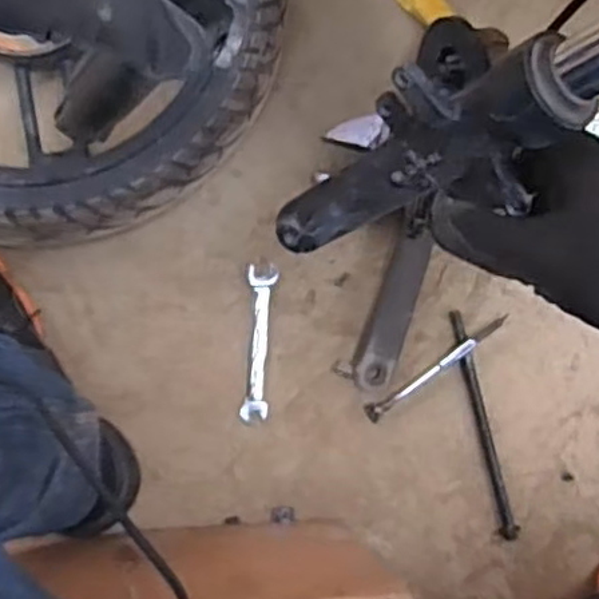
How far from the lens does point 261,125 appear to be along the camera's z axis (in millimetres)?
695

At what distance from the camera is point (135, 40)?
0.896ft

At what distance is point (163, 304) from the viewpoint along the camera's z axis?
2.265 ft

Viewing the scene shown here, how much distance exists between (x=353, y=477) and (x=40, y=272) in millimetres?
304

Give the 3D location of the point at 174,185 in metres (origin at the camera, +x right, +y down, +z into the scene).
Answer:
(-0.094, -0.087, 0.634)

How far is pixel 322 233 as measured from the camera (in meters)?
0.45

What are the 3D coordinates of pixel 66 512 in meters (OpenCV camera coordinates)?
(-0.153, 0.139, 0.562)

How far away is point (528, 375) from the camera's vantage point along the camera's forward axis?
702mm

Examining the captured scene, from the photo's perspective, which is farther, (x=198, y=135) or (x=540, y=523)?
(x=540, y=523)

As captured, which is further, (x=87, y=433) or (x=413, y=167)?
(x=87, y=433)

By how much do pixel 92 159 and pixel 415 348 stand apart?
300 mm

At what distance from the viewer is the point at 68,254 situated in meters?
0.68

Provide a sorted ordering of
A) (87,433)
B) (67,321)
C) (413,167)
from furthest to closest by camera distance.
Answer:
1. (67,321)
2. (87,433)
3. (413,167)

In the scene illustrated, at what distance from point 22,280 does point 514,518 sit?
1.455 ft

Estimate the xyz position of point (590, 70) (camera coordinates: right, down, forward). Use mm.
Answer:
(115, -91, 330)

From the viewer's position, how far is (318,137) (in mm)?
697

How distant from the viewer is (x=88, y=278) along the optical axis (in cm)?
68.3

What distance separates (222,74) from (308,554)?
0.35 m

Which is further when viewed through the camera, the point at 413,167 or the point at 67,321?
the point at 67,321

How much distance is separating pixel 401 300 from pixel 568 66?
36.7 cm

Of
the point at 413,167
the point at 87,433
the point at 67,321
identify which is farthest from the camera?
the point at 67,321

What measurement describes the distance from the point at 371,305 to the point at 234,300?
0.370 feet

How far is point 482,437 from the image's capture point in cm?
70.0
